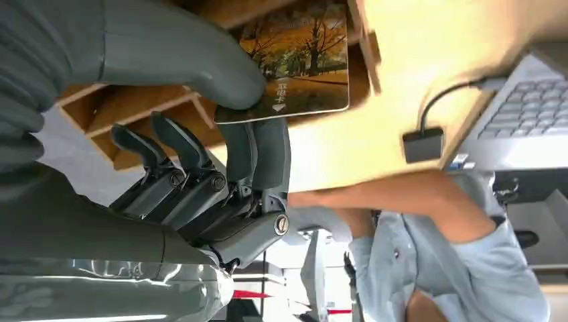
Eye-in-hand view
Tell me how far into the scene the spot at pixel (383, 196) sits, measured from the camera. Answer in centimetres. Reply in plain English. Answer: The estimated depth of the spot at pixel (383, 196) from the camera is 48.9 cm.
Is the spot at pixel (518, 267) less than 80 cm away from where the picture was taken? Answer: yes
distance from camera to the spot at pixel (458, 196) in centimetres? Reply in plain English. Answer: The spot at pixel (458, 196) lies at roughly 45.6 cm from the camera.
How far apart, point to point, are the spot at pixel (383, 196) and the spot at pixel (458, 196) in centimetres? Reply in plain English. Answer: Going straight from the spot at pixel (383, 196) to the spot at pixel (458, 196) covers 11.4 cm.
